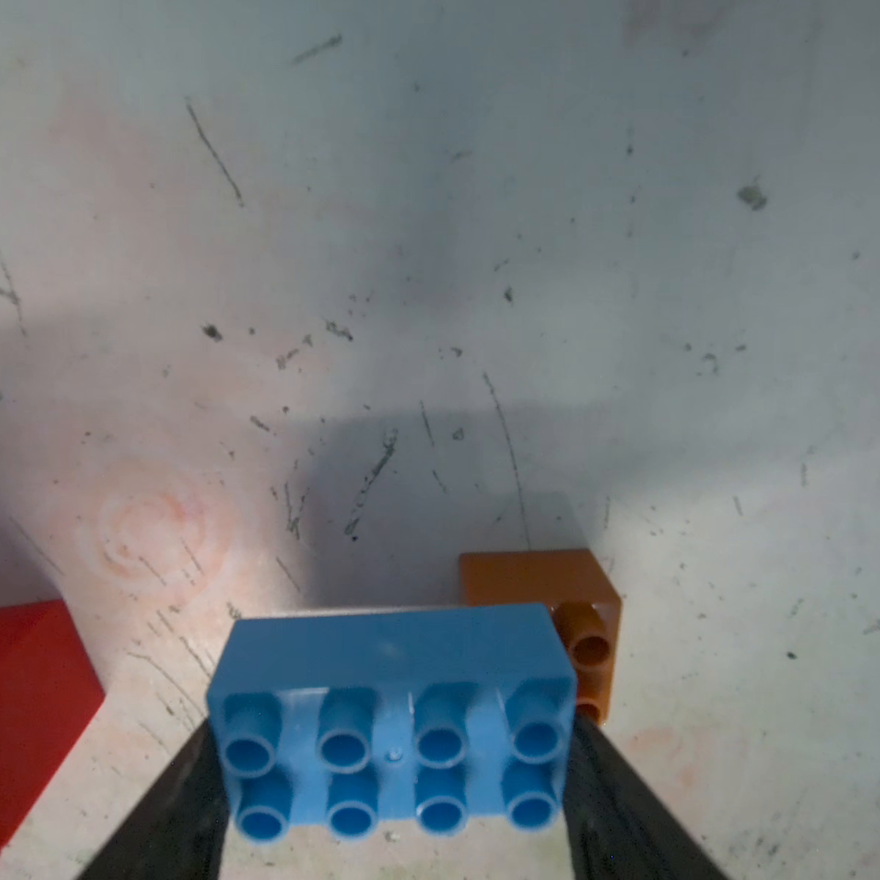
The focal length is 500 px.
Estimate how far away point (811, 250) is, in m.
0.096
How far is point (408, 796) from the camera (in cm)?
8.8
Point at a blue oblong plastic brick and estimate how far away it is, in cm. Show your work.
Pixel: (403, 713)
Endpoints: (216, 733), (571, 715)
Size in the image = √((571 − 216)² + (733 − 715)²) = 355 px
Real size ≈ 5.9 cm
Distance from the camera = focal length × real size ÷ size in the image = 500 × 5.9 ÷ 355 = 8.3 cm
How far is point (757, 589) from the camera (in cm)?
12.1
